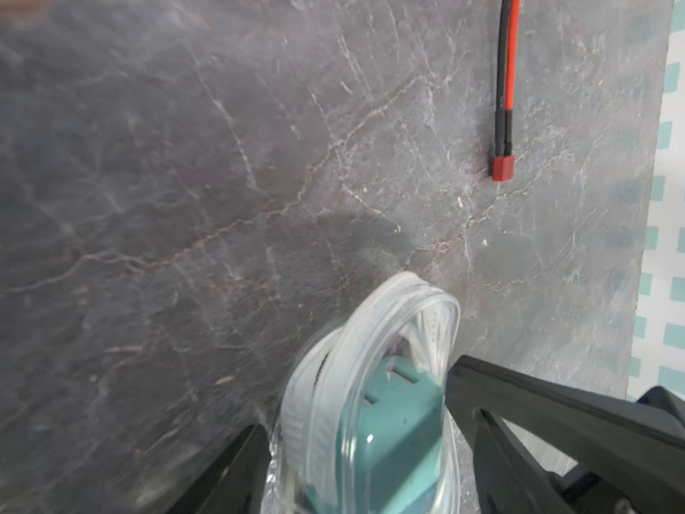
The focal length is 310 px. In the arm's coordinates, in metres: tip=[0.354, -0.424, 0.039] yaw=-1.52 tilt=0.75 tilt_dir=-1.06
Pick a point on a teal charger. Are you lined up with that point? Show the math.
Teal charger: at (388, 456)
Going straight down, the gripper lands at: (367, 444)
Gap right in the picture ≈ 0.005 m
Gap up in the picture ≈ -0.004 m
Picture right, in the arm's axes = (cos(yaw), sin(yaw)) = (cos(-1.52), sin(-1.52)) = (0.051, -0.999)
Picture up, in the arm's axes = (-sin(yaw), cos(yaw)) = (0.999, 0.051)
Move = gap right * picture right + gap up * picture up = 0.005 * (0.051, -0.999) + (-0.004) * (0.999, 0.051) = (-0.004, -0.005) m
New position = tip + move = (0.354, -0.424) + (-0.004, -0.005) = (0.350, -0.429) m
Distance to move = sqrt((-0.004)^2 + (-0.005)^2) = 0.006 m
Lined up (within 0.02 m)? 0.006 < 0.02, so yes
